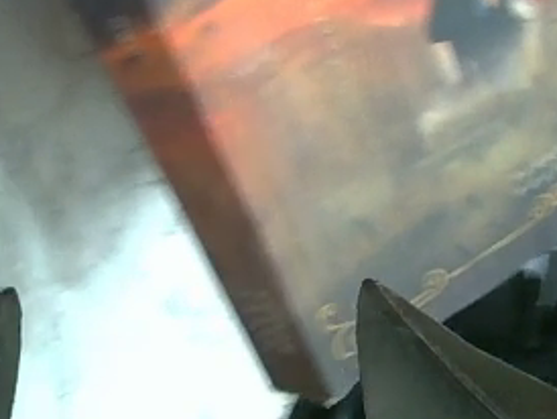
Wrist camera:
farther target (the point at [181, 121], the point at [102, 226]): the point at [102, 226]
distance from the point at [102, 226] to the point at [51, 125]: 40 mm
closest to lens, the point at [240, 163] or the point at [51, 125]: the point at [240, 163]
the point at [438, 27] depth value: 173 mm
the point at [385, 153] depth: 174 mm
